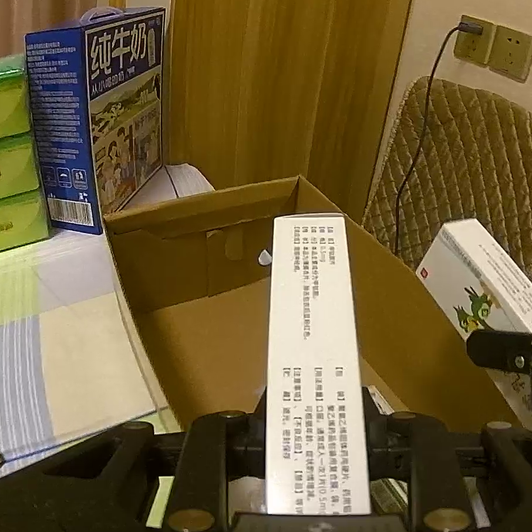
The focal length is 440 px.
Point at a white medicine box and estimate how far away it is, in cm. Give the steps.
Position in the image: (314, 350)
Opposite edges: (266, 364), (359, 364)
Size in the image = 359 - 266 = 93 px
Actual size ≈ 2.4 cm
Depth = focal length * actual size / size in the image = 440 * 2.4 / 93 = 11.4 cm
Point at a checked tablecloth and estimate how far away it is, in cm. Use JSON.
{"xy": [6, 315], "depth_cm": 40.9}
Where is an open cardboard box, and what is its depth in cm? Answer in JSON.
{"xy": [188, 339], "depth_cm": 43.4}
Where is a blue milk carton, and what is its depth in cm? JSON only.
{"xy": [105, 115], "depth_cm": 47.8}
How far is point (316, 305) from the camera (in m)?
0.125
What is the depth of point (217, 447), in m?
0.086
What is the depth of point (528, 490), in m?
0.064
